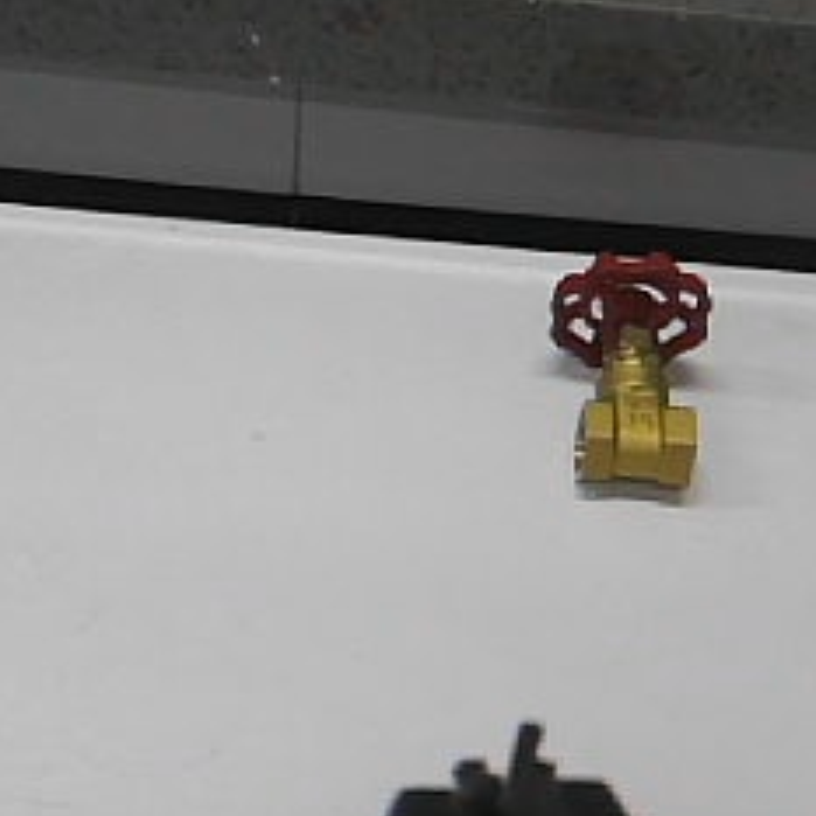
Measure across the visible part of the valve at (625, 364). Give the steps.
Actual span ≈ 7.2 cm
Opposite edges: (617, 477), (634, 257)
Span in pixels = sqrt((634 - 617)^2 + (477 - 257)^2) = 221 px
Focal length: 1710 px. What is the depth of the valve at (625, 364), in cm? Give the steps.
Distance = focal length * actual span / span in pixels = 1710 * 7.2 / 221 = 55.7 cm
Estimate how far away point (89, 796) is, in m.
0.42
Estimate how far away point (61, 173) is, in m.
0.61
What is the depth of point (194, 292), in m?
0.58
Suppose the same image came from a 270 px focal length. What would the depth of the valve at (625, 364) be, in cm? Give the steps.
Distance = focal length * actual span / span in pixels = 270 * 7.2 / 221 = 8.8 cm
